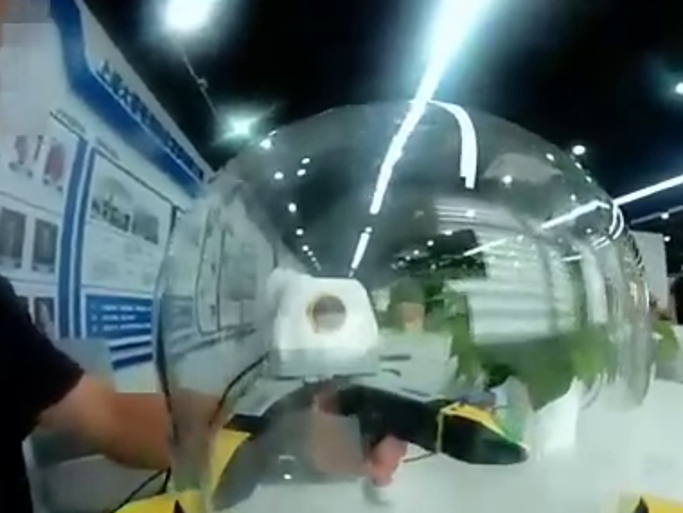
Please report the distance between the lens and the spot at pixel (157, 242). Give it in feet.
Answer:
8.6 feet
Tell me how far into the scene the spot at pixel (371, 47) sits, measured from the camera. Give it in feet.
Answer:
7.9 feet
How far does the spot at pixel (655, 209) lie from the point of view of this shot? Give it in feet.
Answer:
12.3 feet
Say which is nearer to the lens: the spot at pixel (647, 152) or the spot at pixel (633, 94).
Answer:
The spot at pixel (633, 94)
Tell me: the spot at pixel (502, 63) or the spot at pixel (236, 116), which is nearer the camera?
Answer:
The spot at pixel (502, 63)
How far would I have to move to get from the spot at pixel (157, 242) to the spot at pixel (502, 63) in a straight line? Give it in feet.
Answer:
9.4 feet
